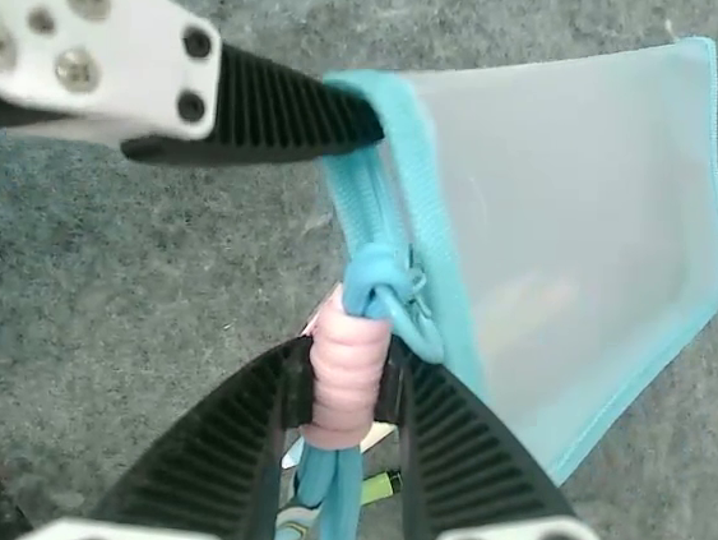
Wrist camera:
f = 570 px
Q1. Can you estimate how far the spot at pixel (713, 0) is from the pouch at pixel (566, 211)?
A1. 5.3 in

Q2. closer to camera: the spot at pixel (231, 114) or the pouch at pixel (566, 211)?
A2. the spot at pixel (231, 114)

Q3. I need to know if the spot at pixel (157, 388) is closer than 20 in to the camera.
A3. yes

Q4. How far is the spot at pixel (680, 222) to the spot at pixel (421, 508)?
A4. 10.1 in

